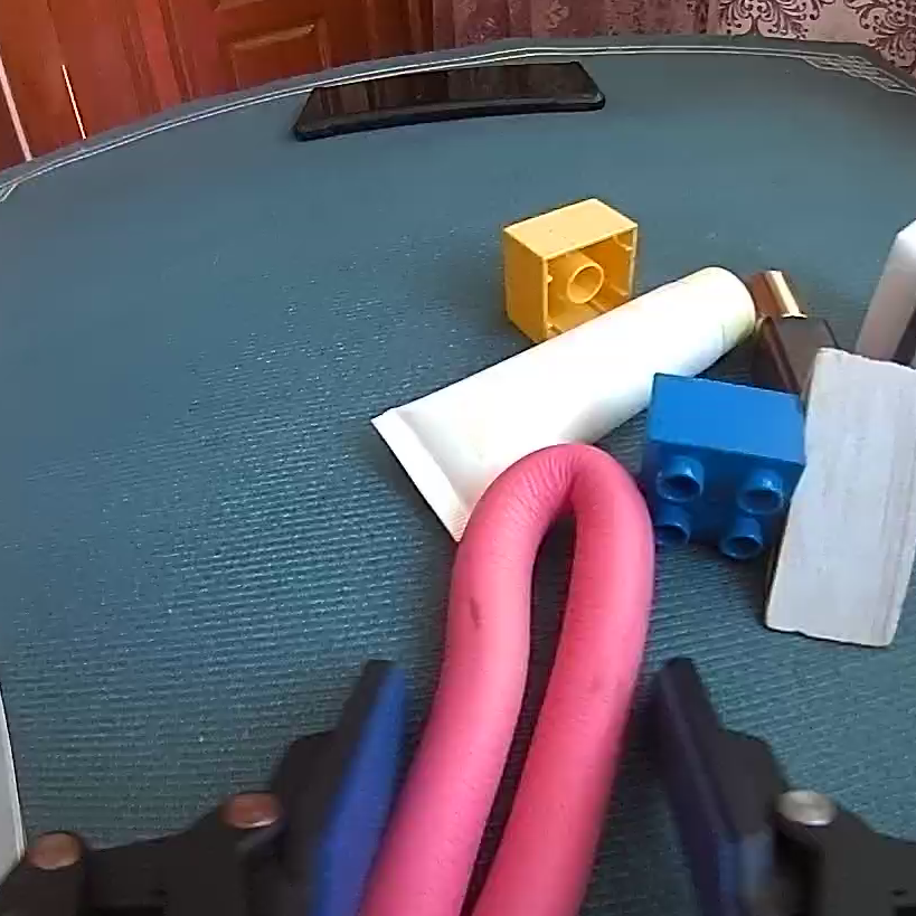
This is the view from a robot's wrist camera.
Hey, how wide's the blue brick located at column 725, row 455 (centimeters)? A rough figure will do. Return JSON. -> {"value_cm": 3}
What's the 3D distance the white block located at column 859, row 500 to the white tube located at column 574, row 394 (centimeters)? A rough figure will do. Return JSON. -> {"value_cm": 7}
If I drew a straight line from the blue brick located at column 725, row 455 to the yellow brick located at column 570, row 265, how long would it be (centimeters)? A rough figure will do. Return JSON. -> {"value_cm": 7}
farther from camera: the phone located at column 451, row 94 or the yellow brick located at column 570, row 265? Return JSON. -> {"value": "phone"}
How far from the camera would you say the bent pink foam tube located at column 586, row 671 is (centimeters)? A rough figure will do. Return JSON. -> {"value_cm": 11}
